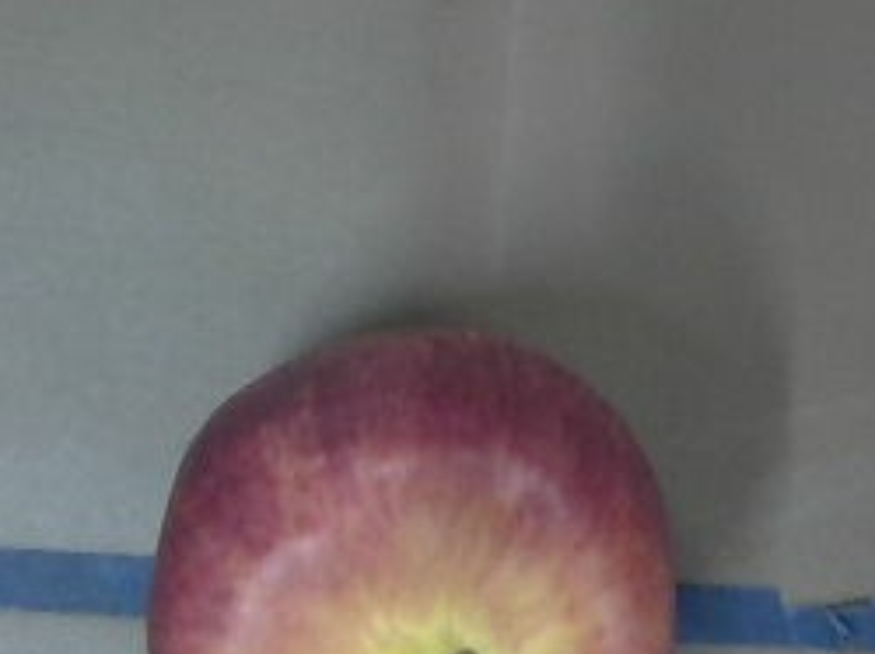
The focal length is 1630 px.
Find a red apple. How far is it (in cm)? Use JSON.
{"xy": [411, 592], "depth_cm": 20.7}
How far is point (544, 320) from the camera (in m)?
0.268
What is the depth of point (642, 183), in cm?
26.7
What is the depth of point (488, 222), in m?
0.267
